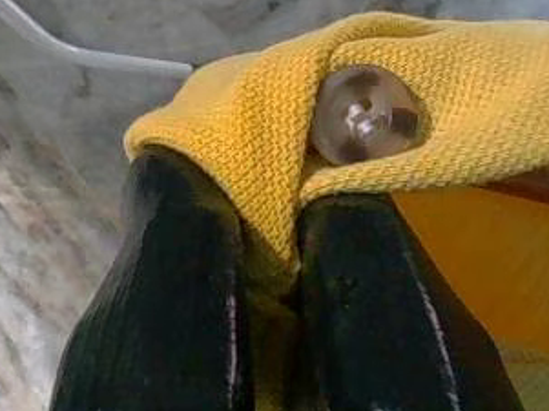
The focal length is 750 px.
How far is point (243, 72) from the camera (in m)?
0.085
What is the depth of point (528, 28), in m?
0.086
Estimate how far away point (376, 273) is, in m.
0.066
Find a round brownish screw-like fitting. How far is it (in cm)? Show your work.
Location: (367, 115)
Edges: (312, 115), (424, 115)
Apparent span = 424 − 312 = 112 px
Physical span ≈ 1.2 cm
Distance from the camera = focal length × physical span / apparent span = 750 × 1.2 / 112 = 8.0 cm
